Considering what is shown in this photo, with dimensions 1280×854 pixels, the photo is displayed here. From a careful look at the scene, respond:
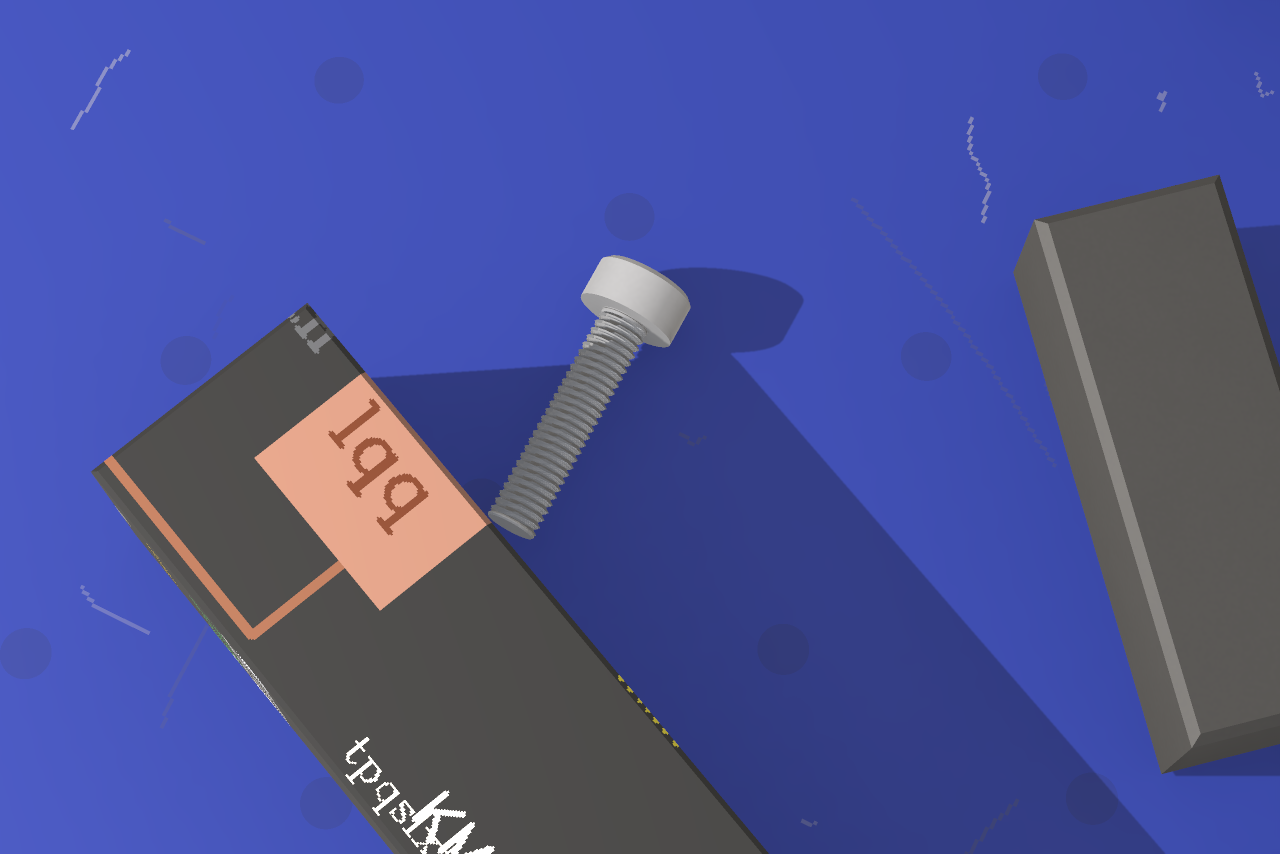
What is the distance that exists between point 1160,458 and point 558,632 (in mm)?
90

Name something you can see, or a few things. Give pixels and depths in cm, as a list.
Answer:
- block (1171, 451): 45.1 cm

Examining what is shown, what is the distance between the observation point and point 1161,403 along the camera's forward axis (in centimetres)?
45.2

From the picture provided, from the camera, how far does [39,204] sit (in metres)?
0.489

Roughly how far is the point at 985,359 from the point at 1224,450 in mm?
47

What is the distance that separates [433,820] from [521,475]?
6.4cm

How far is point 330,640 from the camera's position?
16.93 inches

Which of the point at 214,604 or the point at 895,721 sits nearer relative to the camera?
the point at 214,604

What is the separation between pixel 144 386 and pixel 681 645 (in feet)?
0.295

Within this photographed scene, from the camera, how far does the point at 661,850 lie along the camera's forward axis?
0.423m

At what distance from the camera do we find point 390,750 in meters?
0.427

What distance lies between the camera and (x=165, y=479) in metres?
0.435

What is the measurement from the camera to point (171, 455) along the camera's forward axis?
1.431ft

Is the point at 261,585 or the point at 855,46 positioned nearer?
the point at 261,585

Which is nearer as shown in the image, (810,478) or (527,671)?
(527,671)

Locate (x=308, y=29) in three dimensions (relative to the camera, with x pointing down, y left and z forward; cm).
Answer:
(-6.2, 5.1, 49.6)

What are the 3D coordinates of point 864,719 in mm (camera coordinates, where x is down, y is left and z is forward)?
(43, -33, 470)

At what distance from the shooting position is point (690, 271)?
487 millimetres
